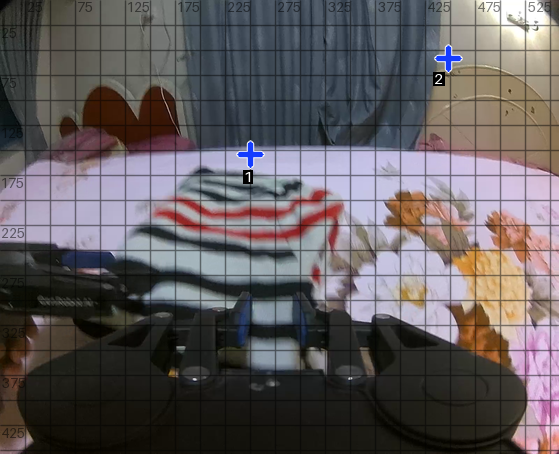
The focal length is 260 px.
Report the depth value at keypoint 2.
97.1 cm.
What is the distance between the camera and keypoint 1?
50.3 cm.
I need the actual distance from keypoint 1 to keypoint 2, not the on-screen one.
144.1 cm.
